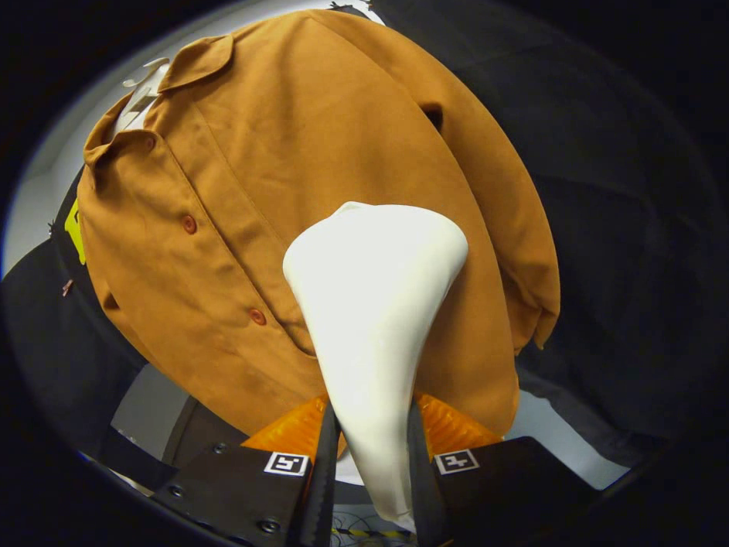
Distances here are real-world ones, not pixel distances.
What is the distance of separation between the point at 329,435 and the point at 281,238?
0.12 metres

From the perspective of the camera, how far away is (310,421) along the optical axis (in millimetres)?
100

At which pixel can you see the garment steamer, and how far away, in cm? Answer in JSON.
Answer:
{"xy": [370, 306], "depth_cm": 12.0}

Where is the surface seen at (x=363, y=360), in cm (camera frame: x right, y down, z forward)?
(-0.1, 4.7, 11.3)

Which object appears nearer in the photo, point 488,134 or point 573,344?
point 488,134

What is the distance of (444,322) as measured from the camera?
15.9cm

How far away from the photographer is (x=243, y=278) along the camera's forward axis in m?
0.15

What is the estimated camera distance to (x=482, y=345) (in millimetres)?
165

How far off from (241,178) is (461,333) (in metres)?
0.18

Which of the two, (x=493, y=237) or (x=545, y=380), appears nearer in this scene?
(x=493, y=237)

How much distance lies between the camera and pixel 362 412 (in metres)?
0.10

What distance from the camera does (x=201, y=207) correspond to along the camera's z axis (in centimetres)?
13.5

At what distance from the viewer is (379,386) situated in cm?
10.7

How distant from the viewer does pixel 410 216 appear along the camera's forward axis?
13.2cm

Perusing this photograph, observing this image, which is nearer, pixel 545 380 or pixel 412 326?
pixel 412 326

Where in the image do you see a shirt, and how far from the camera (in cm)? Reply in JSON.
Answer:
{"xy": [274, 190], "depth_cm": 13.5}

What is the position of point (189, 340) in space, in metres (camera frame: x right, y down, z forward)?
(-0.167, 0.069, 0.189)

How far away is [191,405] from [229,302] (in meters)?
0.23

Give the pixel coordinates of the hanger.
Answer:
(143,82)

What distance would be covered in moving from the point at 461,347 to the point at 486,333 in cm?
2.2
